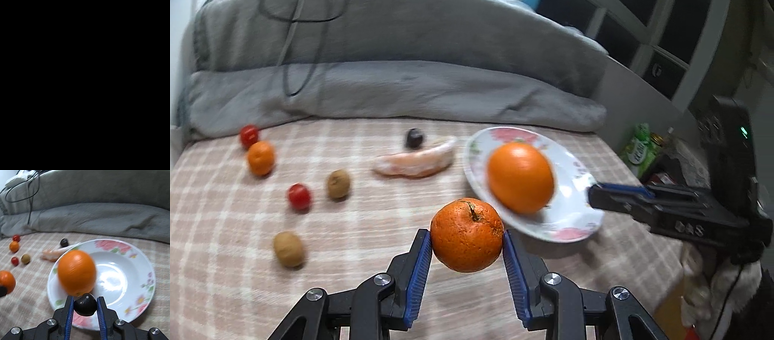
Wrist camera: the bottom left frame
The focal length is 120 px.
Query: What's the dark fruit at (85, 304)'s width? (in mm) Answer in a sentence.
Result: I'd put it at 23 millimetres.
